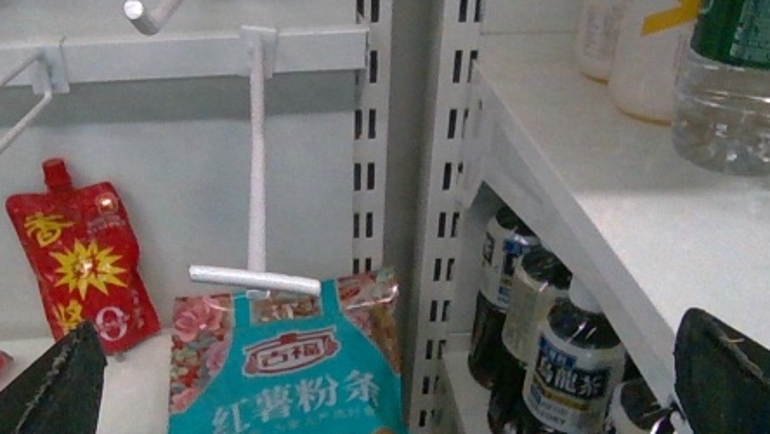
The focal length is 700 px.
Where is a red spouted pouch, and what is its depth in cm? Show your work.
Location: (77, 235)
Edge pixels: (36, 274), (136, 236)
Size in pixels = sqrt((136 - 36)**2 + (274 - 236)**2) = 107 px
Actual size ~ 8.7 cm
Distance from the camera = focal length * actual size / size in pixels = 700 * 8.7 / 107 = 56.9 cm
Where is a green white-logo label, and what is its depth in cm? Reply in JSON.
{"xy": [767, 9], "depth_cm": 32.8}
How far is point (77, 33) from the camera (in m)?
0.481
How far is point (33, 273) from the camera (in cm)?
58.6
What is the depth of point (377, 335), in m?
0.563
